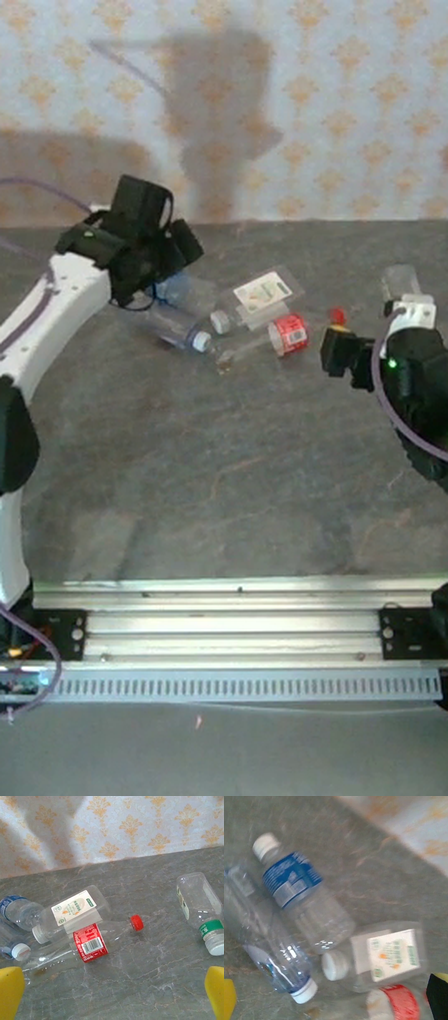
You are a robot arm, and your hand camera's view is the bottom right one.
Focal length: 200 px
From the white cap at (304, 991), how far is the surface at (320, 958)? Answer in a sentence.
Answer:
The actual distance between the white cap at (304, 991) and the surface at (320, 958) is close to 6.6 cm.
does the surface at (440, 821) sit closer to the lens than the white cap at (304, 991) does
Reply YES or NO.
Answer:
NO
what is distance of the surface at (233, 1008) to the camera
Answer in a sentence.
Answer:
Along the camera's viewing axis, the surface at (233, 1008) is 9.3 cm out.
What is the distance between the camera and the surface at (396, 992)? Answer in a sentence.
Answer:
The surface at (396, 992) has a depth from the camera of 29.3 cm.
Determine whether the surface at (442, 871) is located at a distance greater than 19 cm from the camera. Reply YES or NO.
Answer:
YES
